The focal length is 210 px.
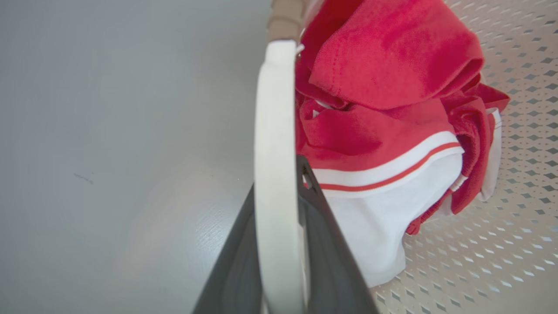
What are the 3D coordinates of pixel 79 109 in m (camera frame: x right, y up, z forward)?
(-0.198, 0.041, 0.205)

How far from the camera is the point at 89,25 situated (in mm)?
195

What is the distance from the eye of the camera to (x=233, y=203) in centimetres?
23.8

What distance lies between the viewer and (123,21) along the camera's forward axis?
19.9 cm

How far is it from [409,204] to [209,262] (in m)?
0.219

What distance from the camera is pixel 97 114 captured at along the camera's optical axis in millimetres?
208

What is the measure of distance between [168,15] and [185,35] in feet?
0.082

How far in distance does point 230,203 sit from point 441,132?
7.92 inches

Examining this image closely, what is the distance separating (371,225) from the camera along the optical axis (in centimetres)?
12.5

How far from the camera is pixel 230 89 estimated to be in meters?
0.222

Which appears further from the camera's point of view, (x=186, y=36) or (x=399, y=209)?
(x=186, y=36)

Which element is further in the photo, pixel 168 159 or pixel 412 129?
pixel 168 159

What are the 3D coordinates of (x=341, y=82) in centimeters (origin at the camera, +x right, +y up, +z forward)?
(3.3, 3.6, 11.3)

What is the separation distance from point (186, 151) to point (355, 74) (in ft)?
0.595

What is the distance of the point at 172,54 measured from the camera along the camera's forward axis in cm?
20.9

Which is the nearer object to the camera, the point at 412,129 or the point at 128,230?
the point at 412,129

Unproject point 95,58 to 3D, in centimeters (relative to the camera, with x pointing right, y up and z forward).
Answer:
(-17.8, 8.9, 20.0)

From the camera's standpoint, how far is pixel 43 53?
193mm

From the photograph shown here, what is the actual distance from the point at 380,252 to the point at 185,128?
0.202 meters

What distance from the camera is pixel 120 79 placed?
206 millimetres

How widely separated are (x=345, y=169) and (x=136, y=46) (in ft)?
0.739
